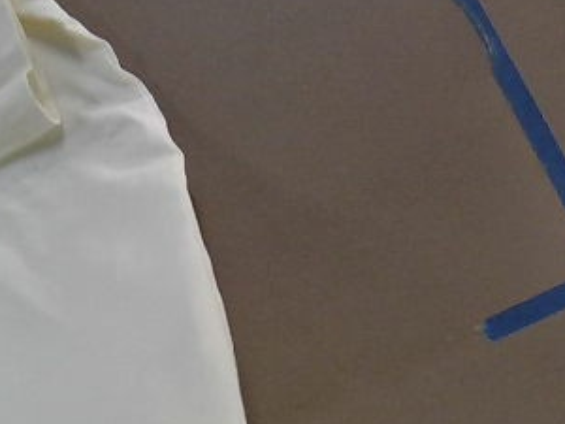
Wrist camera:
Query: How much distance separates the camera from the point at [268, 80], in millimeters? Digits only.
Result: 401
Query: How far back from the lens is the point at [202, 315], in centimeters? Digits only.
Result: 37.3
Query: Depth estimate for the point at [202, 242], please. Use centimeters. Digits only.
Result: 38.2
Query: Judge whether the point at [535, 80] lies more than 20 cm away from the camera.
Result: yes
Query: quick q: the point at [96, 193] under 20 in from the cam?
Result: yes
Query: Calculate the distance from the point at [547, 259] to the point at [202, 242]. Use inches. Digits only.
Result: 5.8
